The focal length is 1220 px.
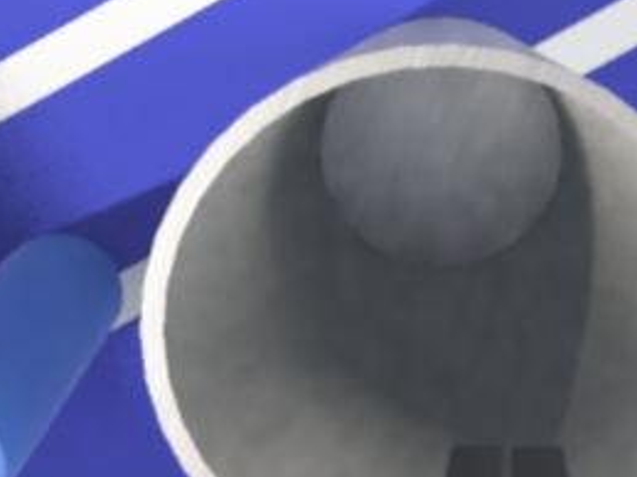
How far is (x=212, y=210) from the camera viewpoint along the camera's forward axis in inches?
7.69

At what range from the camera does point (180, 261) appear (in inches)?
7.33

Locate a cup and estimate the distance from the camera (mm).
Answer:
[434, 301], 273 mm

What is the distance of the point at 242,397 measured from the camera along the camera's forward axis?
0.210 m

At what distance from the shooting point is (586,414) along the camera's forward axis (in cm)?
21.4

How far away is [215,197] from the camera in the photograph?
19.1 centimetres
